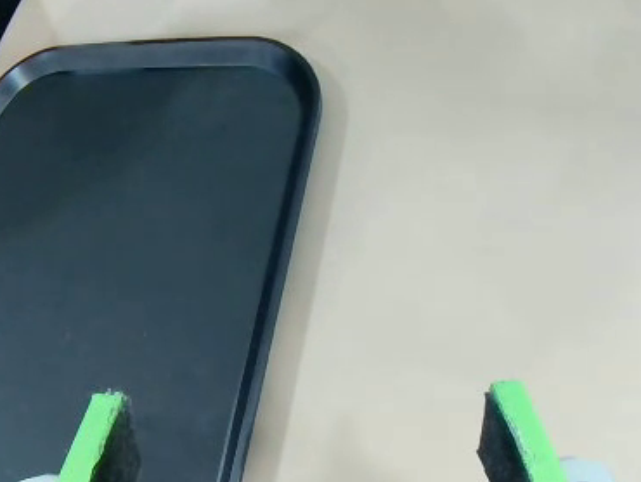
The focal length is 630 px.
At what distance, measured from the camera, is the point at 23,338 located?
347 millimetres

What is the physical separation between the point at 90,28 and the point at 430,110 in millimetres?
271

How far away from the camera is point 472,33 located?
0.364 metres

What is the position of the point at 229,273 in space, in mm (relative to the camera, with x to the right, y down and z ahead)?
(-49, 17, 334)

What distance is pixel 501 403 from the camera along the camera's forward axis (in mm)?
120

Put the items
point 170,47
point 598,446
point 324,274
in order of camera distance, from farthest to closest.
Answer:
point 170,47, point 324,274, point 598,446

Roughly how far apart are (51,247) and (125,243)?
55 mm

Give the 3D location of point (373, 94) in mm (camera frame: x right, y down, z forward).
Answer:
(31, -86, 361)

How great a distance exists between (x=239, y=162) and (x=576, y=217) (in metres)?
0.190

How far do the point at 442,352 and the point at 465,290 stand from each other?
1.32 inches

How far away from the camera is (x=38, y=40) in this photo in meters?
0.451

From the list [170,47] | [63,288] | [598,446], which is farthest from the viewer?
[170,47]

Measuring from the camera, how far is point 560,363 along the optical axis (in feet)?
0.924

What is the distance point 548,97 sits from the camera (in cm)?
33.6

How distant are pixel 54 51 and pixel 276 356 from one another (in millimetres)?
290

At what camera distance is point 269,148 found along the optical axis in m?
0.359

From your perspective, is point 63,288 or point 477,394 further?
point 63,288

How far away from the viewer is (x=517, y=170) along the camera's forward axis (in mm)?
324

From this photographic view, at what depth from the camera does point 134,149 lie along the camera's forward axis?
15.00 inches

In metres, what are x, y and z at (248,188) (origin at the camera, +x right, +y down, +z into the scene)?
(-0.040, -0.030, 0.352)

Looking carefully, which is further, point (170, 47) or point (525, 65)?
point (170, 47)

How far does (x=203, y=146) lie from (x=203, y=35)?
9.4 centimetres

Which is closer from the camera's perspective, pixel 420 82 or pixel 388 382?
pixel 388 382
